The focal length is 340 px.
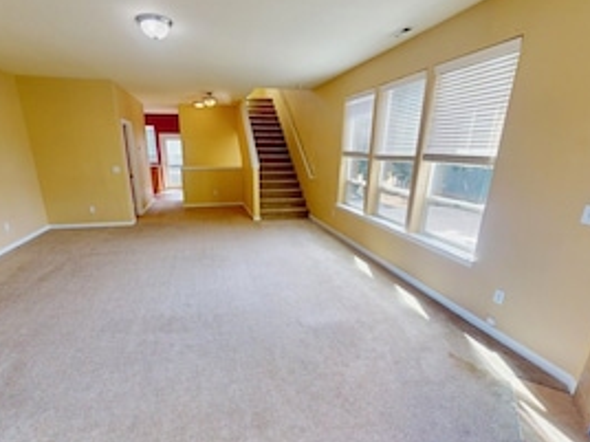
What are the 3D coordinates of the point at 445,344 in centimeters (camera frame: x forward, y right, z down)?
(260, 105, 94)

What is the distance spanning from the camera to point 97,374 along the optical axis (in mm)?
2018

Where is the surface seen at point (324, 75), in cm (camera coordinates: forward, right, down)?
(504, 30, -197)

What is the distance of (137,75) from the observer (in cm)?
483

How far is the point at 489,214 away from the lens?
2.75 metres

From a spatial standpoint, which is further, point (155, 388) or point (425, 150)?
point (425, 150)

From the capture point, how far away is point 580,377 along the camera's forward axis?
2.15 m

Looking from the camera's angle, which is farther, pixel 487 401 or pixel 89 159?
pixel 89 159

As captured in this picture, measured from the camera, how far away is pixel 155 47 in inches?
142

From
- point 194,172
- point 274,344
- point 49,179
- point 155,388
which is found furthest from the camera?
point 194,172

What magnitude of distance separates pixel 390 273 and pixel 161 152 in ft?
27.1

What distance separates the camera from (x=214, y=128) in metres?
8.21

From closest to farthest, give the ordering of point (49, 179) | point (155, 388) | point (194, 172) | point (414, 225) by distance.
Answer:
point (155, 388) < point (414, 225) < point (49, 179) < point (194, 172)

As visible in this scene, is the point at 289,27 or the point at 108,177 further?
the point at 108,177

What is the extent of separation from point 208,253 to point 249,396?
262 cm

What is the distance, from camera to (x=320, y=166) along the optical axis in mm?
5705

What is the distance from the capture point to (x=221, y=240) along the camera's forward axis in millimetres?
4874

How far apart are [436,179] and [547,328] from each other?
161 centimetres

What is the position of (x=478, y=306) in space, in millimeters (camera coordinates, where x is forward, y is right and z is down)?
(2835, 1389, 714)

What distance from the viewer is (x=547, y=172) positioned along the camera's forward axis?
2.37m

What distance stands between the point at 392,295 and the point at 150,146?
875 centimetres

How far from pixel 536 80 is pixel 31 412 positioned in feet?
11.9

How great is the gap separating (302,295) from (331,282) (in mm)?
447
